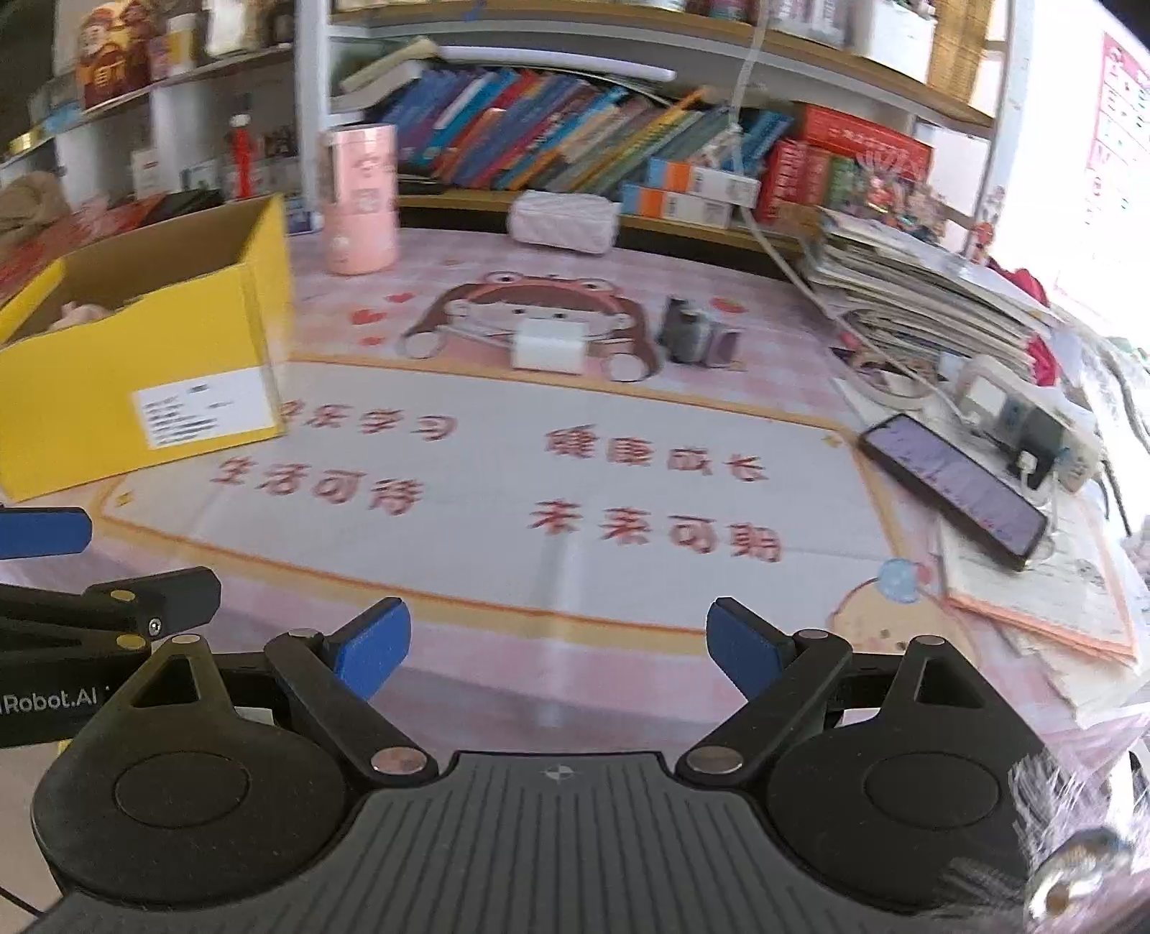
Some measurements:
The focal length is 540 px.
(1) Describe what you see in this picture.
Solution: A robot gripper faces a desk with a printed cover showing a cartoon girl and red Chinese writing, with a box, a tumbler, a phone and papers on it and shelves of books behind.
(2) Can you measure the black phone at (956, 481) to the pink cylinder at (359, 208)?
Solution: 58cm
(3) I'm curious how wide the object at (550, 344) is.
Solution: 5cm
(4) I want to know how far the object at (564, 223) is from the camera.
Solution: 57cm
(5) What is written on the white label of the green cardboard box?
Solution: The cardboard box is yellow, not green, and the label's text is too blurry to read.
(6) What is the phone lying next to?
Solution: The phone is next to some plugs and cables, on the right side of the table.
